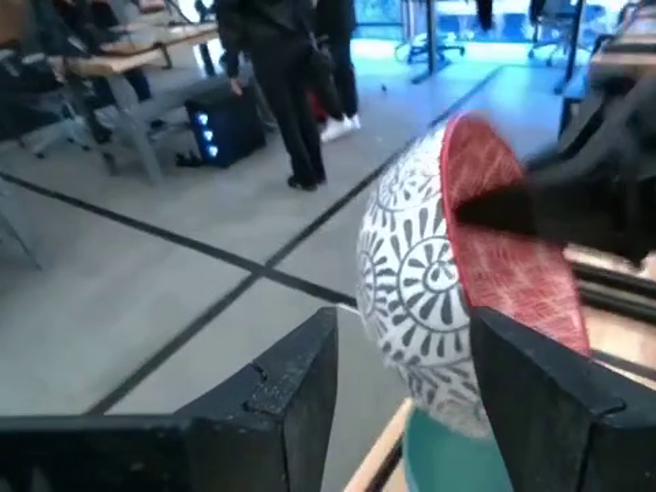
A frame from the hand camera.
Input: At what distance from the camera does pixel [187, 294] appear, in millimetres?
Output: About 2032 mm
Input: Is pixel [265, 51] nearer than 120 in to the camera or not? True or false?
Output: True
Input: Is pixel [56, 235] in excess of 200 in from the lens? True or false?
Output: False
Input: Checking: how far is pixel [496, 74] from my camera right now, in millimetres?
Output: About 4305 mm
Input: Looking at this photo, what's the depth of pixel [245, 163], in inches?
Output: About 129.0 in
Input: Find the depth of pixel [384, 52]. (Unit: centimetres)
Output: About 503.1 cm
